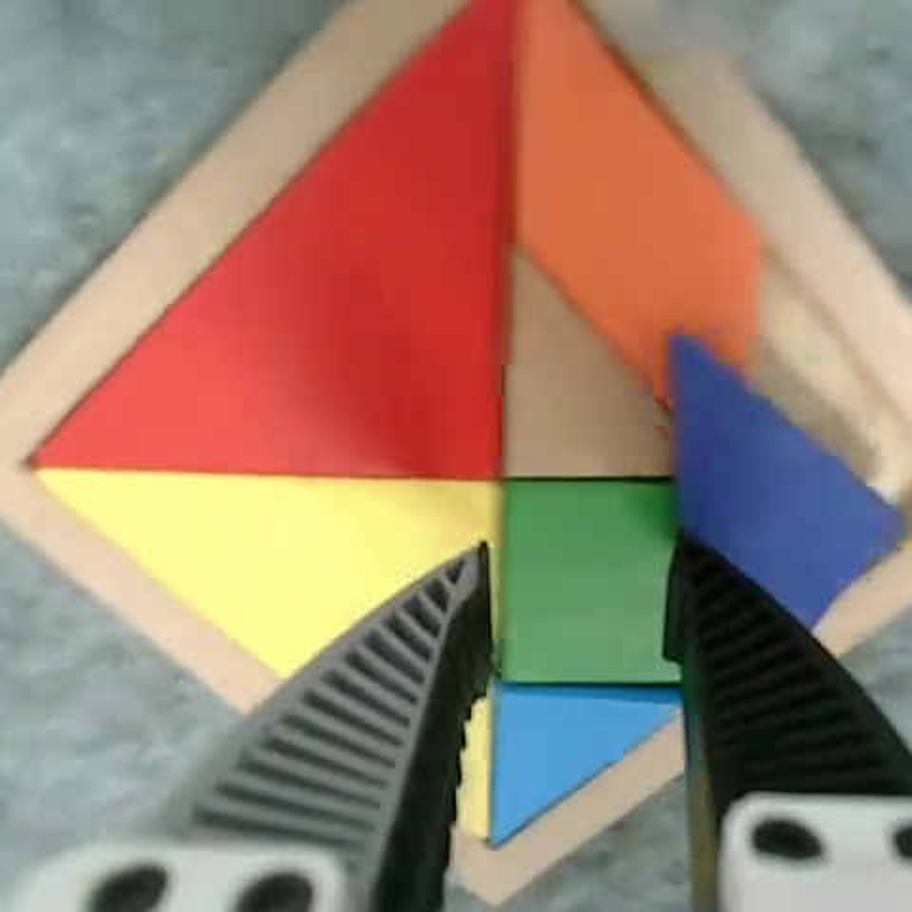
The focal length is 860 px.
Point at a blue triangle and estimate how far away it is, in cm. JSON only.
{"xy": [768, 494], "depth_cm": 11.6}
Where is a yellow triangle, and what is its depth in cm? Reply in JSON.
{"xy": [282, 561], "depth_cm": 12.3}
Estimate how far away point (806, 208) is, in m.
0.100
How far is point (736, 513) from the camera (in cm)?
11.8
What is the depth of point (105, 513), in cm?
12.0
